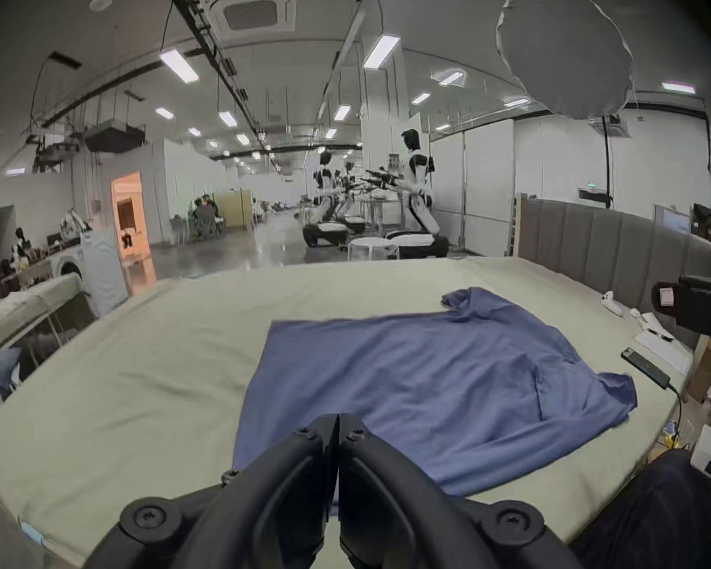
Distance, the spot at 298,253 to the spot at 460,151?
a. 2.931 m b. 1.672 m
a

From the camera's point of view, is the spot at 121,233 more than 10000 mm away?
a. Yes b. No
b

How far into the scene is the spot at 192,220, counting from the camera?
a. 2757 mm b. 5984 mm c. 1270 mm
b

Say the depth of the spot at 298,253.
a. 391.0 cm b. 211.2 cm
a

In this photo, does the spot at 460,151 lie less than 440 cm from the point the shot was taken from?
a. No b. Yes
b

